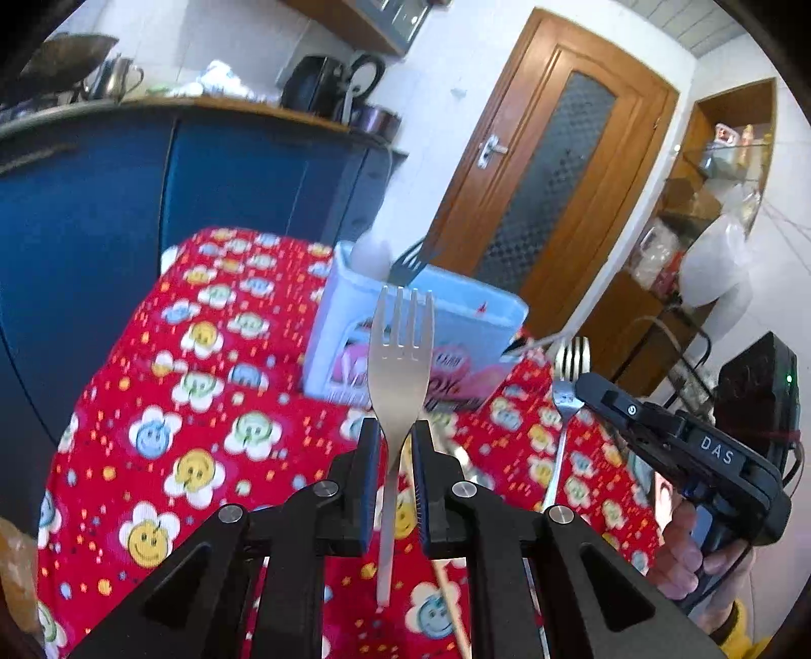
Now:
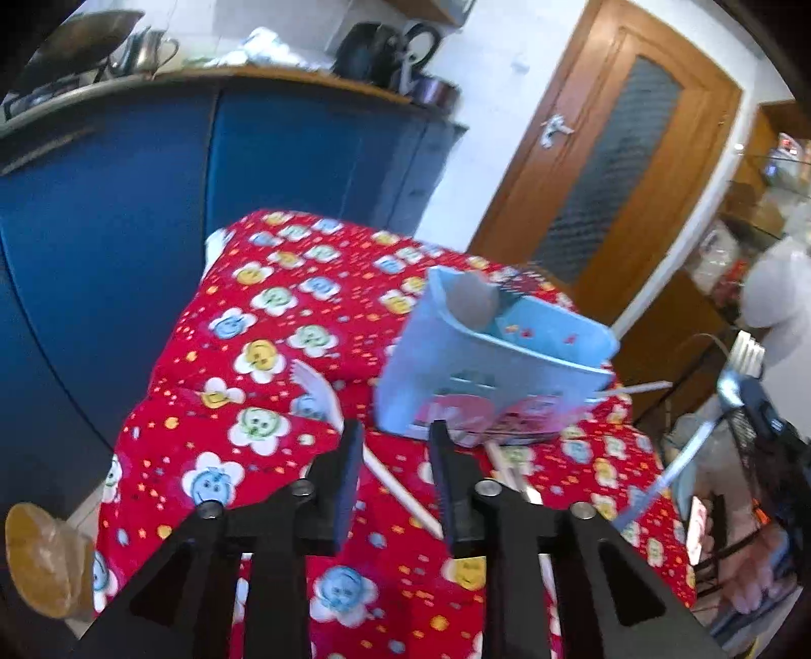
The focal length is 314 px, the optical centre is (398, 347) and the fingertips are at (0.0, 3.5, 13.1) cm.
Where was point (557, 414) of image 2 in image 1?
[471, 372]
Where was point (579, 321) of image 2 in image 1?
[490, 294]
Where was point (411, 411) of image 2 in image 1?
[327, 370]
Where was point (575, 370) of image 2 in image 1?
[478, 323]
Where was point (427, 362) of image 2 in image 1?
[335, 319]
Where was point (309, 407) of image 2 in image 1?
[243, 375]
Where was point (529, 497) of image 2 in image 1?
[458, 458]
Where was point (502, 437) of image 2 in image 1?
[427, 402]
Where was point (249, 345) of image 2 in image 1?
[194, 328]
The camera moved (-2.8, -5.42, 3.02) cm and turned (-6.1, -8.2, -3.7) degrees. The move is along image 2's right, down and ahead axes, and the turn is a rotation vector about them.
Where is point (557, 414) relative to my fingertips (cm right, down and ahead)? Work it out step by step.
In image 1: (471, 372)
Lens distortion: too large to triangulate
Estimated depth ≈ 22.7 cm
Right of the camera ≈ 12.9 cm
Down from the camera ≈ 5.4 cm
Offset = (right, down, depth) - fingertips = (12.9, 5.4, 22.7) - (0.0, 3.5, 13.1) = (12.9, 1.9, 9.6) cm
Between the fingers? no
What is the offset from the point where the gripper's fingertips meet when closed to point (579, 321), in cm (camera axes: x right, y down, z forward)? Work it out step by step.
In image 1: (490, 294)
Lens distortion: large, but it has little effect on this depth
Corrected for the turn = (490, 294) rotated by (6.1, 8.2, 3.7) degrees = (549, 263)
Parallax in y = 263 - 321 = -58 px
Pixels from centre = 263 - 347 = -84 px
Depth = (focal length · move down - pixels from centre · move ahead) / parallax = (314 · (-5.42) - (-84) · 3.02) / (-58) = (-1701.88 - (-253.68)) / (-58) = -1448.2 / (-58) = 25.0 cm
Right of the camera ≈ 16.4 cm
Down from the camera ≈ -2.3 cm
Offset = (right, down, depth) - fingertips = (16.4, -2.3, 25.0) - (0.0, 3.5, 13.1) = (16.4, -5.8, 11.9) cm
Between the fingers? no
